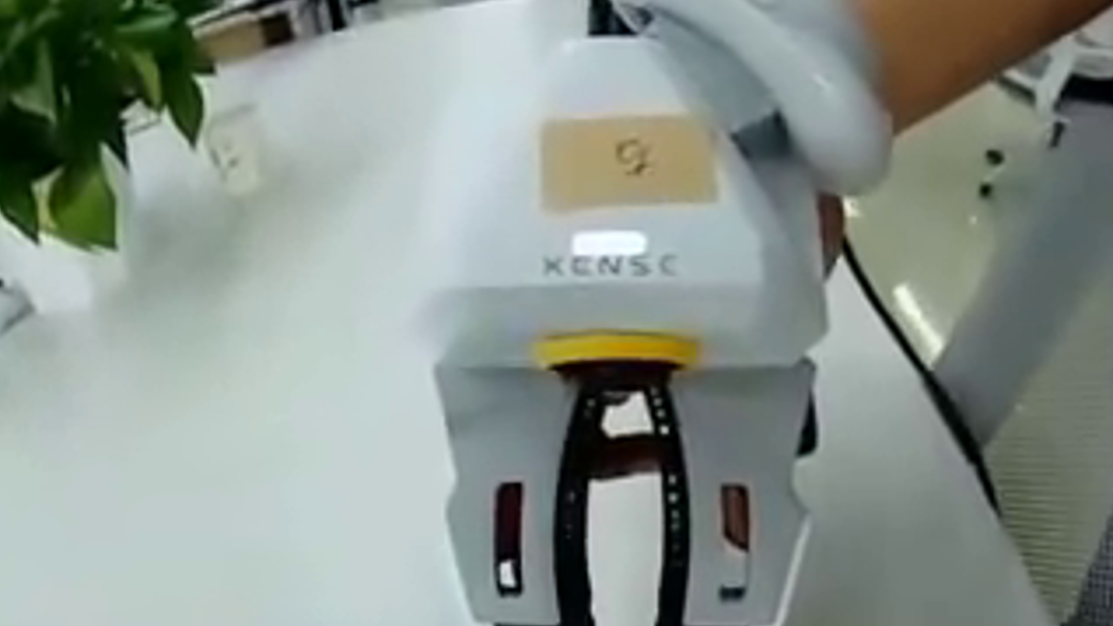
Prompt: How long is the tan sticker @ x=624, y=159 (millimeters)?
Response: 24 mm.

Prompt: I'd like the distance from the camera to the potted green plant @ x=71, y=75. Use millimeters.
Response: 367 mm.

Prompt: Please tell me the depth of the tan sticker @ x=624, y=159 as seen from the camera. Use millimeters.
Response: 103 mm.

Prompt: What's the as-the-crow-flies distance from the tan sticker @ x=624, y=159 to the potted green plant @ x=71, y=75 (millimeters)?
Response: 492 mm.

